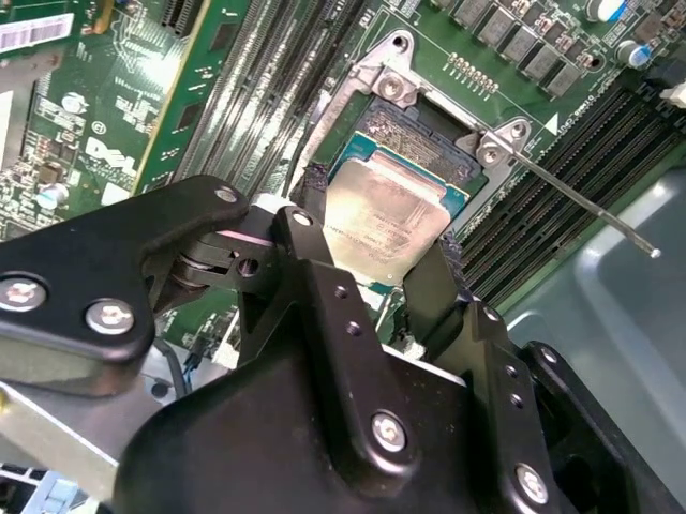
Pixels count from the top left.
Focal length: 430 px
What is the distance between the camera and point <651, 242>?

168 millimeters

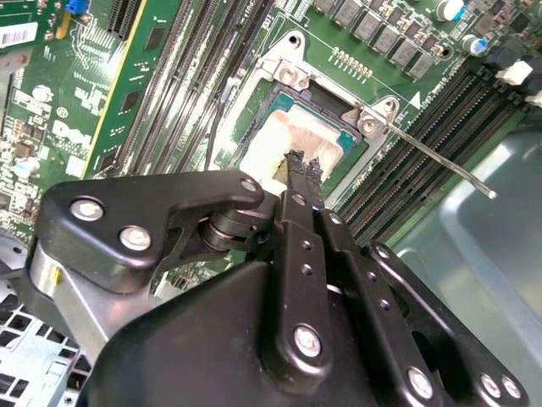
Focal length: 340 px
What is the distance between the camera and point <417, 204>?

193 millimeters

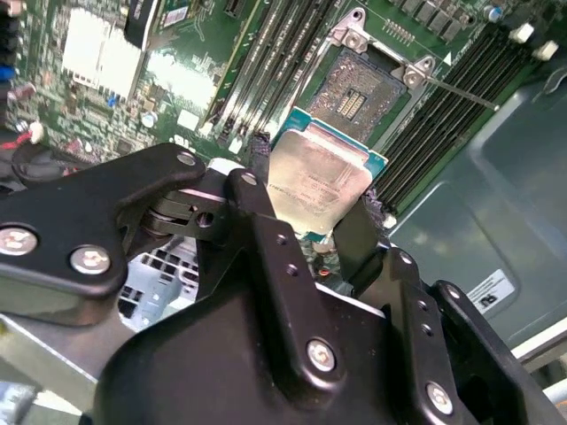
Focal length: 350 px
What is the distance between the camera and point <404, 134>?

252 millimeters

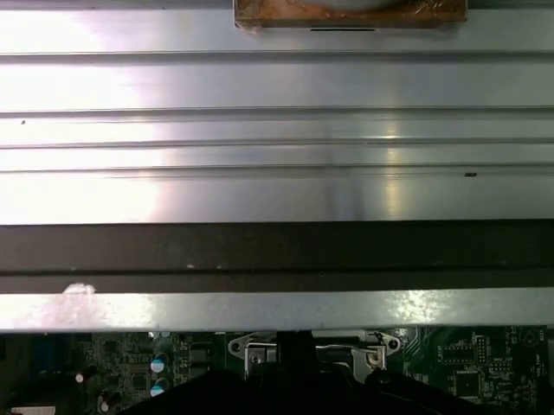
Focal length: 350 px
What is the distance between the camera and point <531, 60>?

240 millimeters

